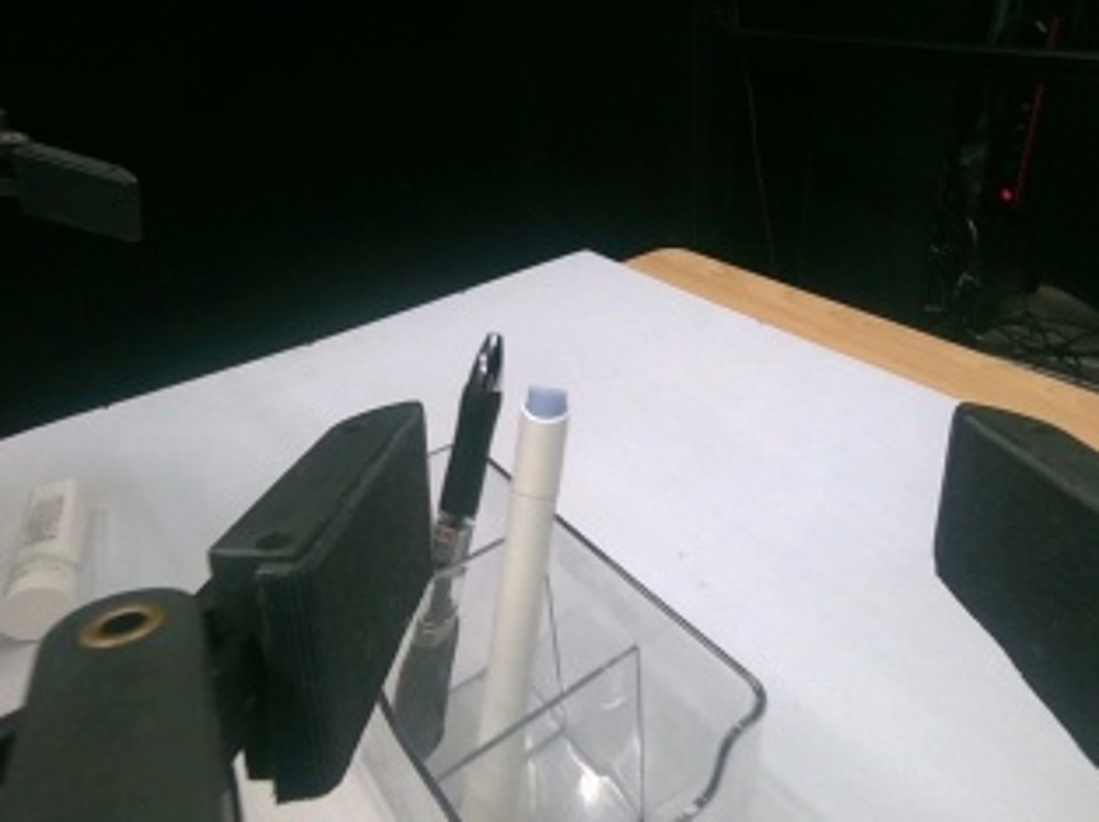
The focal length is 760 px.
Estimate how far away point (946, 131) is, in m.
1.48
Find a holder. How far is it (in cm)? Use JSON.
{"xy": [649, 718], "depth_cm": 19.5}
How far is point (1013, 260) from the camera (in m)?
2.00
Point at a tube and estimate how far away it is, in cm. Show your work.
Location: (47, 550)
Edges: (15, 552), (79, 571)
Size in pixels = √((79 - 15)² + (571 - 552)²) = 67 px
Physical size ≈ 2.9 cm
Distance = focal length · physical size / size in pixels = 760 · 2.9 / 67 = 32.9 cm
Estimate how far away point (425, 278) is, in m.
1.06
